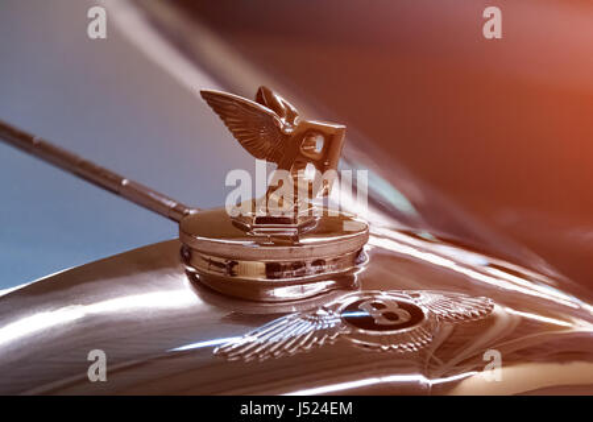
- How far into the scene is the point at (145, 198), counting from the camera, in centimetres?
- The depth is 34.9 centimetres.
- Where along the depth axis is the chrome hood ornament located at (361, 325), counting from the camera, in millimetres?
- About 280 millimetres from the camera.
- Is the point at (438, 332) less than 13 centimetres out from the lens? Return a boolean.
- False
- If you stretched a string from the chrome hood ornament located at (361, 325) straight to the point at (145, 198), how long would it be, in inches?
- Roughly 4.8 inches.
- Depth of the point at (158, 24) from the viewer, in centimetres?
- 39.8 centimetres or so.
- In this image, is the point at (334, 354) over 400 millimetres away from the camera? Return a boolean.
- False
